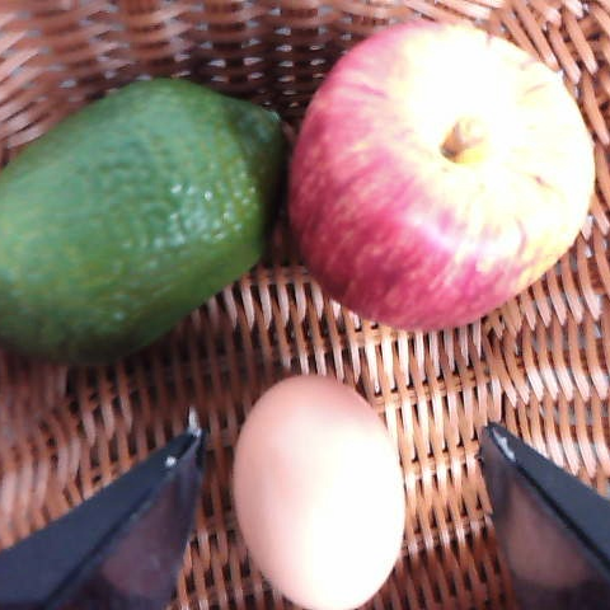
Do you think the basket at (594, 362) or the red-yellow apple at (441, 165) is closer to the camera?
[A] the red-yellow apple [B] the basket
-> [A]
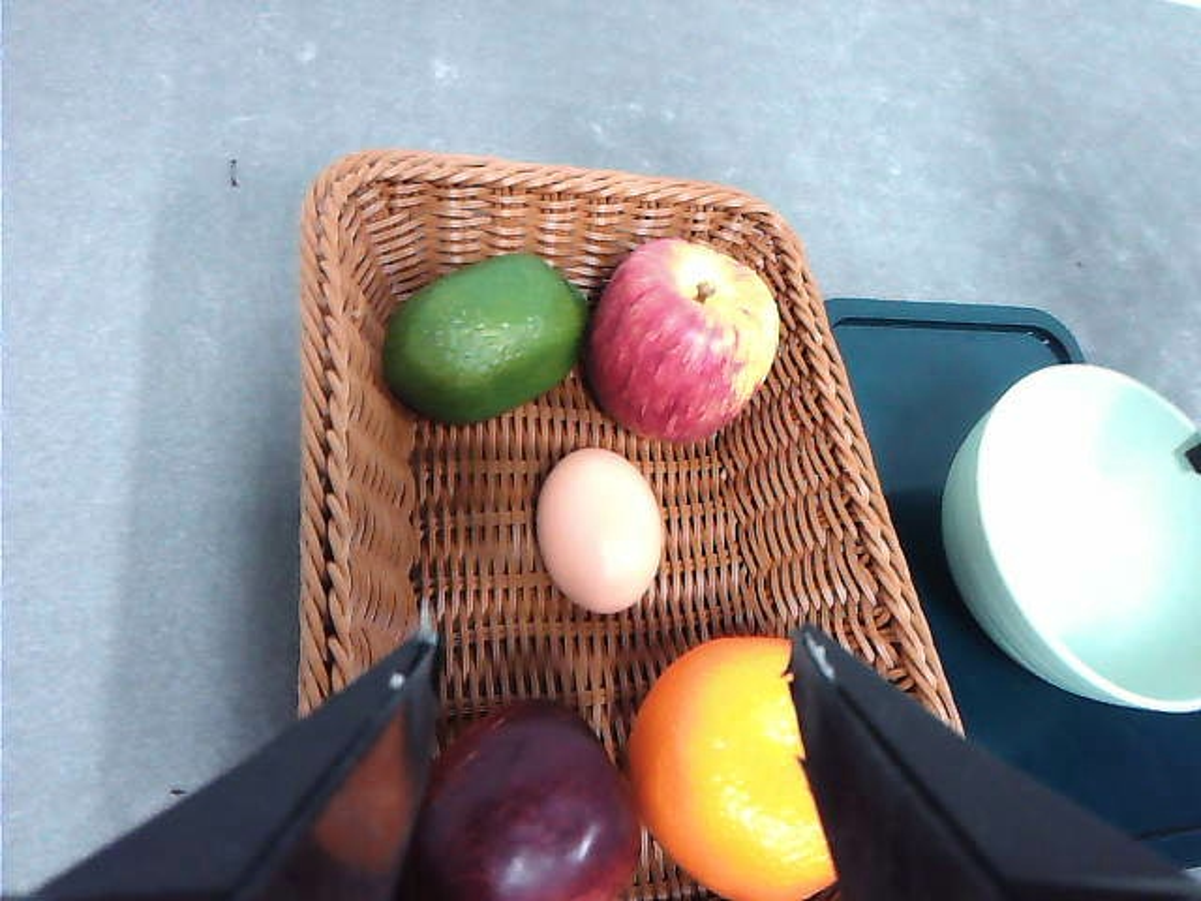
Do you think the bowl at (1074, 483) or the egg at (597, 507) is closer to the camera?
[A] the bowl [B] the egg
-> [B]
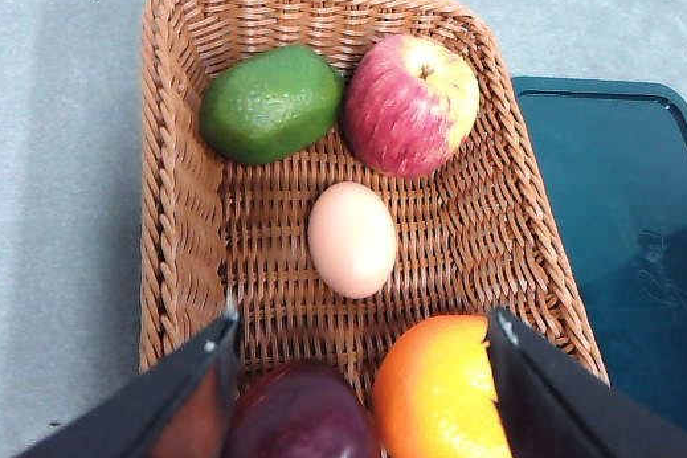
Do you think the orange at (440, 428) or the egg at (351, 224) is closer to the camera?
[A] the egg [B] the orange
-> [B]
